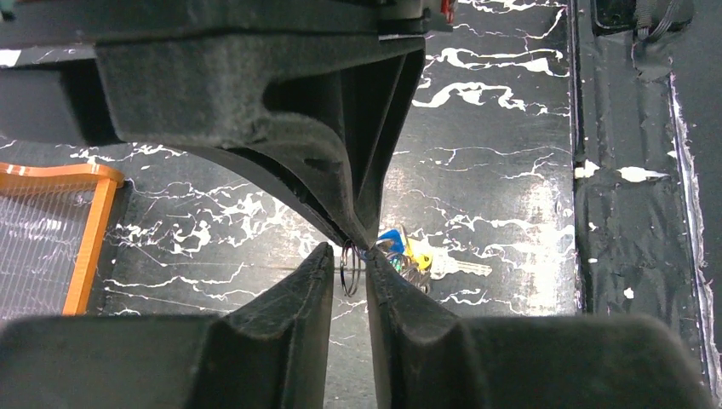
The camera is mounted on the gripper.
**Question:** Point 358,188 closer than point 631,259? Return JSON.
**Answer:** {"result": true}

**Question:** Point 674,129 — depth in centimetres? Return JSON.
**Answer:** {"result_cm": 27.7}

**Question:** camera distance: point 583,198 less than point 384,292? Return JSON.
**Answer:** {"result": false}

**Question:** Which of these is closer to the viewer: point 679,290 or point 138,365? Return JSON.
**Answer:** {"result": "point 138,365"}

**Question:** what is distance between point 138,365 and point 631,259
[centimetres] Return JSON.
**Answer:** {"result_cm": 31.4}

